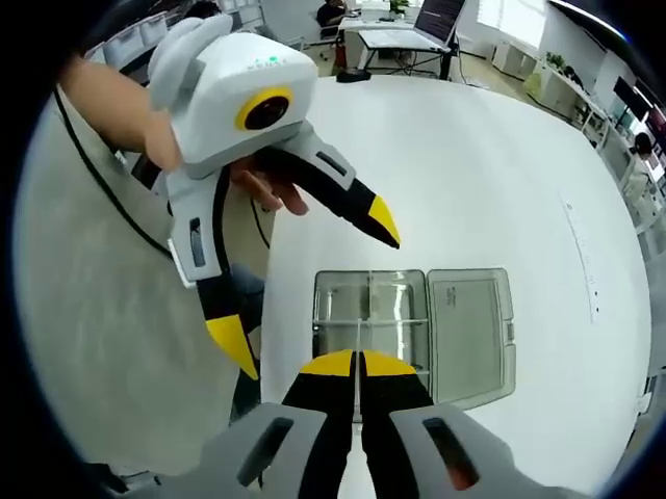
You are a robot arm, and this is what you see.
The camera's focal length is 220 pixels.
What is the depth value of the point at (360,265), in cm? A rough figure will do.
About 28 centimetres from the camera.

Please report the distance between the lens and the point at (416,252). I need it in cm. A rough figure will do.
28 centimetres from the camera.

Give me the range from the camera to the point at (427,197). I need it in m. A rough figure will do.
0.32 metres, roughly.

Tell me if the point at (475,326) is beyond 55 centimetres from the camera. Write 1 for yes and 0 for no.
0

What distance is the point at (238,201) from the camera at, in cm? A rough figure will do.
131 centimetres, roughly.

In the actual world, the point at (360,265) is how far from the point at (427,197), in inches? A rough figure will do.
They're about 6 inches apart.

